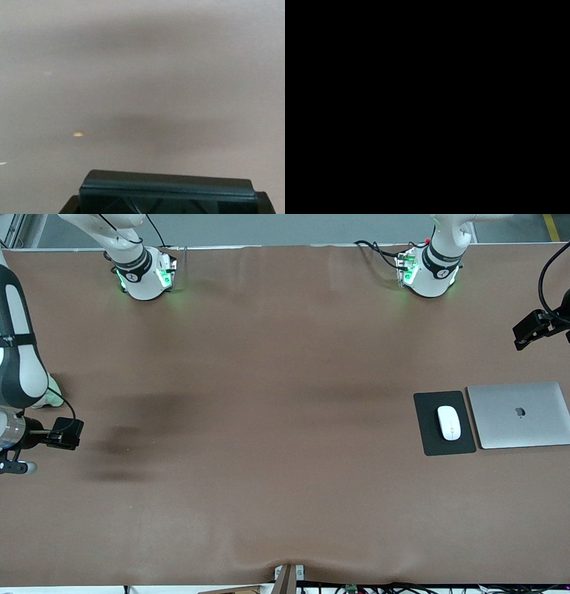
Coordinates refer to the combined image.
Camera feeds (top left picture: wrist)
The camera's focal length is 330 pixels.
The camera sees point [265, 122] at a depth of 287 mm.
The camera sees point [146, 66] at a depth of 293 mm.
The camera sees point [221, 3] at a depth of 266 mm.
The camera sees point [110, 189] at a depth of 137 mm.
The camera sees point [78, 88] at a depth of 310 mm.
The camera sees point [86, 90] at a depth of 310 mm.
